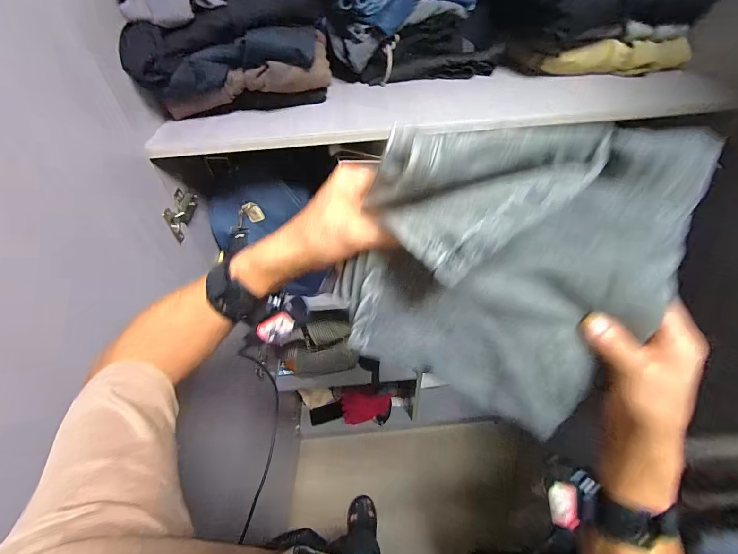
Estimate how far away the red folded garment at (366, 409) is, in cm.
135.4
